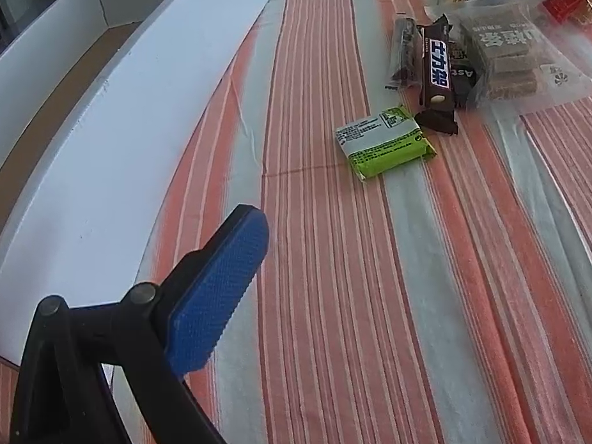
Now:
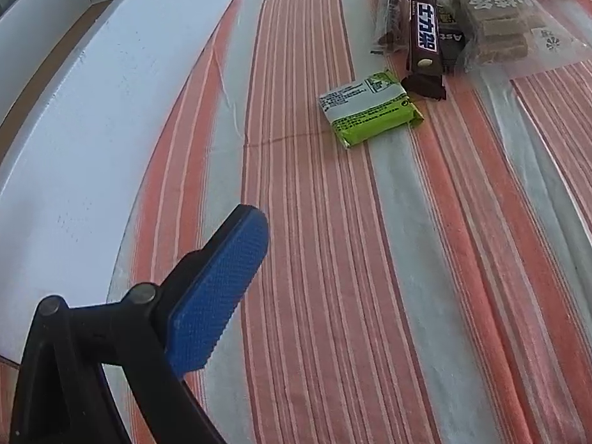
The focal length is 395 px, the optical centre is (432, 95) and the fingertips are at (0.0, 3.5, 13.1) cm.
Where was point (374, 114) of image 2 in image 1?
[389, 148]
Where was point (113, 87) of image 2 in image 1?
[135, 114]
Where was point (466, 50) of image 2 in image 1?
[477, 87]
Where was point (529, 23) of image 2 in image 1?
[538, 60]
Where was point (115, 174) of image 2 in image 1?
[135, 198]
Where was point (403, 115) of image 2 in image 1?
[416, 149]
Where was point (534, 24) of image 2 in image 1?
[543, 60]
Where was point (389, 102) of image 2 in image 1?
[403, 137]
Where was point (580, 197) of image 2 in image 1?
[586, 228]
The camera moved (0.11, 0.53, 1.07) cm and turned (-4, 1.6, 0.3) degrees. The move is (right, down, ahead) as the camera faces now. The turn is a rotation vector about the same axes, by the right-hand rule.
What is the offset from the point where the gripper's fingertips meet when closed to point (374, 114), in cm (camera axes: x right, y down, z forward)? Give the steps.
Same point in image 1: (389, 148)
Lens distortion: small
Corrected for the turn = (389, 148) rotated by (4, -1.6, -0.3) degrees = (378, 121)
Parallax in y = 121 - 114 = 7 px, too small to triangulate
Depth ≈ 24.3 cm
Right of the camera = (x - centre x) · depth / focal length = (374 - 432) · 24.3 / 395 = -3.6 cm
Down from the camera = (y - centre y) · depth / focal length = (114 - 95) · 24.3 / 395 = 1.2 cm
From the fingertips = (right, down, depth) - fingertips = (-3.6, 1.2, 24.3) - (0.0, 3.5, 13.1) = (-3.6, -2.3, 11.2) cm
If I closed now, would that point be between the fingertips? no
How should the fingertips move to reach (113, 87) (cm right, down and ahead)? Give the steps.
Same point in image 1: (135, 114)
Lens distortion: too large to triangulate
Depth ≈ 19.4 cm
Right of the camera ≈ -20.7 cm
Down from the camera ≈ -0.5 cm
From the fingertips = (right, down, depth) - fingertips = (-20.7, -0.5, 19.4) - (0.0, 3.5, 13.1) = (-20.7, -4.0, 6.3) cm
If I closed now, would that point be between the fingertips? no
